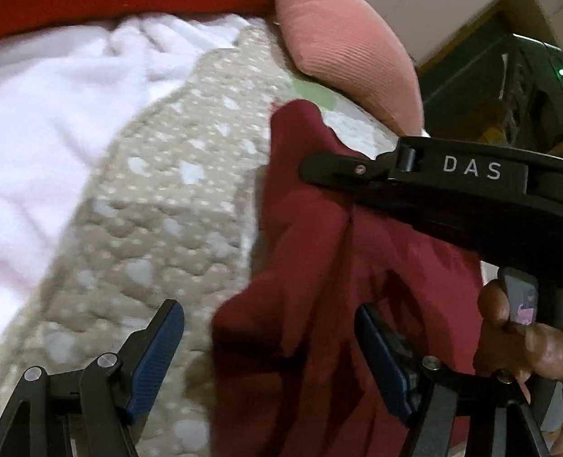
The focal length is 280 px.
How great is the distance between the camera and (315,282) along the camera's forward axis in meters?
0.120

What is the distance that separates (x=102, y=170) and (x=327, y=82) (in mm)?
348

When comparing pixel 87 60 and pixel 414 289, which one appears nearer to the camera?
pixel 87 60

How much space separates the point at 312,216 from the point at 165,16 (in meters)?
0.295

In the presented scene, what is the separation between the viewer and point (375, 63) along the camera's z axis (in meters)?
0.360

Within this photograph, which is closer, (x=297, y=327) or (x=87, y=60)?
(x=297, y=327)

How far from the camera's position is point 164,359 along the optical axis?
0.083 metres

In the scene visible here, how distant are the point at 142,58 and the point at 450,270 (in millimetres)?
381

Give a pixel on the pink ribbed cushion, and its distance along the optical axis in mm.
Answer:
(344, 45), 320 mm

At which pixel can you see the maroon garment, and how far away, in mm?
[317,295], 120 mm

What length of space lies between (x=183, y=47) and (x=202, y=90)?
8.2 cm

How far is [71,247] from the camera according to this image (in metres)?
0.089

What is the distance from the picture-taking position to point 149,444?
7.2cm

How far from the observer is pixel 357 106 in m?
0.437

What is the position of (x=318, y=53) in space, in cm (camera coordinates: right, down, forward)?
(5.0, -22.6, 30.8)

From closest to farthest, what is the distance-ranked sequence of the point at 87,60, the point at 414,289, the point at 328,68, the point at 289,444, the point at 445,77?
the point at 289,444
the point at 87,60
the point at 414,289
the point at 328,68
the point at 445,77

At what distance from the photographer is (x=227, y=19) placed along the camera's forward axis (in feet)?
1.160

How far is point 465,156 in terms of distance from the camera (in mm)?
74

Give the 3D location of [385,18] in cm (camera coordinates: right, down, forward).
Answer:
(72.6, -143.9, 141.8)
